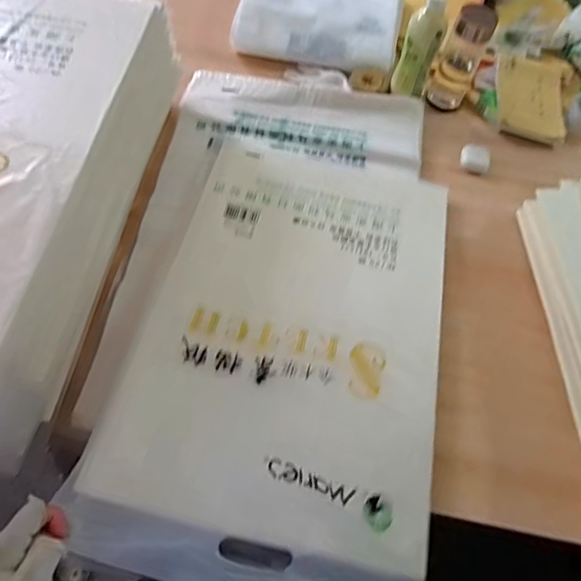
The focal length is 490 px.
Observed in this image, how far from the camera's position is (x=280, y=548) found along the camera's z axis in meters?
0.503

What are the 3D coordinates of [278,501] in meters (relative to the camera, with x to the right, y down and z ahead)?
(-0.010, 0.209, 0.531)

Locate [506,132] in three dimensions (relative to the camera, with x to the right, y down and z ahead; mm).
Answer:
(403, -293, 854)

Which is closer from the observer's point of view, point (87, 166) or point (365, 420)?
point (87, 166)

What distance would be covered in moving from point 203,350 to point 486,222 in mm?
487

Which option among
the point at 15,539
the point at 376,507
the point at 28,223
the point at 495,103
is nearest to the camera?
the point at 15,539

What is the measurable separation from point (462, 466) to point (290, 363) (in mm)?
255

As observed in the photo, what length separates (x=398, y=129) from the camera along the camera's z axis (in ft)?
2.619

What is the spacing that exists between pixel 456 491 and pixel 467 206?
0.422m

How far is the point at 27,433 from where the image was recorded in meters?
0.559

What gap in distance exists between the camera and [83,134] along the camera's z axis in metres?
0.554

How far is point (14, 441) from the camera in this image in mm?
543

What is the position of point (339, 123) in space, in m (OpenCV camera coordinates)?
(0.084, -0.287, 0.803)

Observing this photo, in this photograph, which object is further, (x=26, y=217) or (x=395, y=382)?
(x=395, y=382)

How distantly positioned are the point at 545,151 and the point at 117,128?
72.3cm

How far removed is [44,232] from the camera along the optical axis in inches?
19.94

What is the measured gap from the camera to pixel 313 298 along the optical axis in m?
0.672

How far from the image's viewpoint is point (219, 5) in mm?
950

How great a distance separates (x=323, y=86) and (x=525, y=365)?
55.7 cm

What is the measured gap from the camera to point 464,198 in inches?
31.05

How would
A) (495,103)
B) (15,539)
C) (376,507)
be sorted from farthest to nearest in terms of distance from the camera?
(495,103), (376,507), (15,539)

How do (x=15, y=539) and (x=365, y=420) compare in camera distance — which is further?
(x=365, y=420)

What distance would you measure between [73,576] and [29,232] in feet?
1.026
